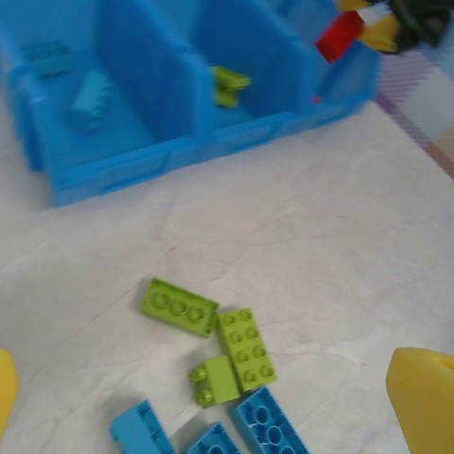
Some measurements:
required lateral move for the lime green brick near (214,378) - right
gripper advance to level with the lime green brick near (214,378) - 12.8 centimeters
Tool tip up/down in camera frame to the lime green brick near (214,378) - down
